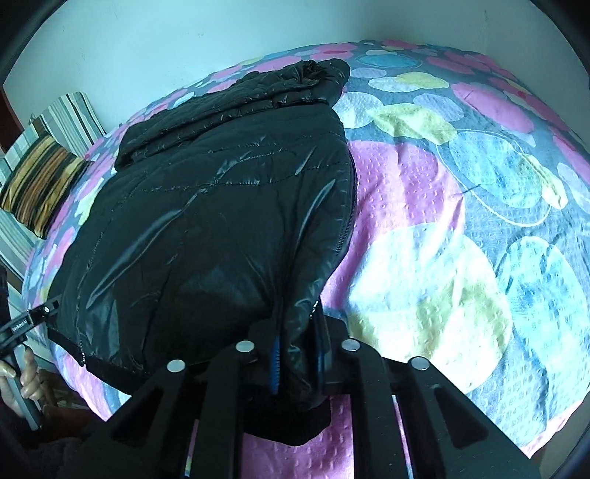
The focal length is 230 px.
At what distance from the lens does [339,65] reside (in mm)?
272

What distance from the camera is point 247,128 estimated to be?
0.689ft

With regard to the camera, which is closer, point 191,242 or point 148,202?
point 191,242

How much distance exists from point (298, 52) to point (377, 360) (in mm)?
766

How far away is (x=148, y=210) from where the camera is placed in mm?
163

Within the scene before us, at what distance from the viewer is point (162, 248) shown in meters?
0.143

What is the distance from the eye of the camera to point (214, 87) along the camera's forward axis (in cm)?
47.4

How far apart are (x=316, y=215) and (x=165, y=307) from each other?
4.36 inches

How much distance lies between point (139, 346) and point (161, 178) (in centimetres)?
15.6

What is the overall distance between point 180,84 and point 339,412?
1.086 metres

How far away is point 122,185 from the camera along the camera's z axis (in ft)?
0.701

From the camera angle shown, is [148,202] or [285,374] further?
[148,202]

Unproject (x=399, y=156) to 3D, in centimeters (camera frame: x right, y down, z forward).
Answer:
(8.6, -7.8, 17.1)

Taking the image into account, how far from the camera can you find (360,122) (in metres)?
0.220

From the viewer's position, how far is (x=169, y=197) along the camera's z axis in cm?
16.9

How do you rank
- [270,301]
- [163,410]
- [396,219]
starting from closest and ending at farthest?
[163,410], [270,301], [396,219]

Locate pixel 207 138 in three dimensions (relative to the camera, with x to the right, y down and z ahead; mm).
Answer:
(-106, -126, 227)
